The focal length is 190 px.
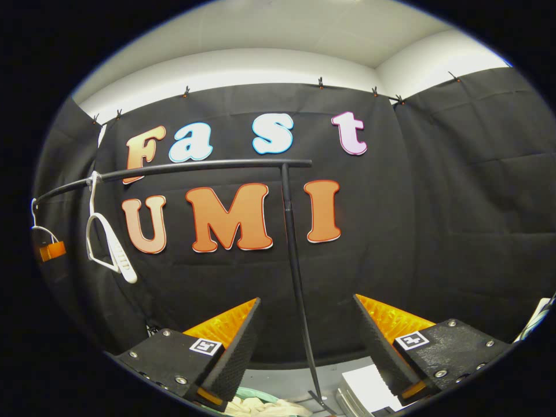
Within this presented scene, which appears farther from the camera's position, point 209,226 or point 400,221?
point 400,221

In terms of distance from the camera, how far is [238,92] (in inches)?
33.70

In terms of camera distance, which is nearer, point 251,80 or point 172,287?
point 172,287

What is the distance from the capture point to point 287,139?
0.851 metres

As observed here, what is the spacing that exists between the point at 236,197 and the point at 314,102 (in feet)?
2.436

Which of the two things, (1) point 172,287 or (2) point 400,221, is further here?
(2) point 400,221

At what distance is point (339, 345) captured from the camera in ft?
2.849

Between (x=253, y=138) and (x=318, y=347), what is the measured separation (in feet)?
4.768

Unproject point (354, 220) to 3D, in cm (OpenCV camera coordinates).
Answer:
(39.1, 7.2, 88.5)

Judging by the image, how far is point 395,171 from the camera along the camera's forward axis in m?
0.923

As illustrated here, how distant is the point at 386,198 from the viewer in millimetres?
910

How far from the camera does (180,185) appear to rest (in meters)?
0.792

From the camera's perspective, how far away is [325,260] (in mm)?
864

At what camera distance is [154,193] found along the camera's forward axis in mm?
780

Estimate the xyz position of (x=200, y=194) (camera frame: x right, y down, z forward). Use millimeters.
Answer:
(-351, -70, 785)

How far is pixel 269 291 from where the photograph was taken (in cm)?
83.2

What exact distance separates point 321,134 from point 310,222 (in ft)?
1.698

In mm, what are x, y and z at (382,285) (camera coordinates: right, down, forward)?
(618, 530, 898)

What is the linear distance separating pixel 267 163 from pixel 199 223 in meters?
0.566

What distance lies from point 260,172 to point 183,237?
1.657 feet

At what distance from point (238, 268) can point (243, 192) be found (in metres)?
0.398
